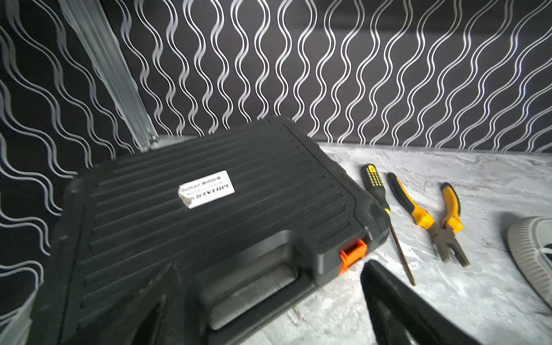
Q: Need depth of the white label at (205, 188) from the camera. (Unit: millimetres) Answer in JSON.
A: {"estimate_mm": 251}
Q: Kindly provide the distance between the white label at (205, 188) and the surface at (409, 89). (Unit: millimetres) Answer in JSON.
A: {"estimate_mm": 422}
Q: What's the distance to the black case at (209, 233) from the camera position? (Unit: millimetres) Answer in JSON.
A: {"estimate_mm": 211}
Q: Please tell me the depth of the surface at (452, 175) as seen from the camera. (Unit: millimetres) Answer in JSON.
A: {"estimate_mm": 389}
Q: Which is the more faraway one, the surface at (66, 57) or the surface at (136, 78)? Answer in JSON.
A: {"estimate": "surface at (136, 78)"}
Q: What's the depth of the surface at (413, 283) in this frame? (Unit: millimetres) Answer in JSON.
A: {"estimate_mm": 251}
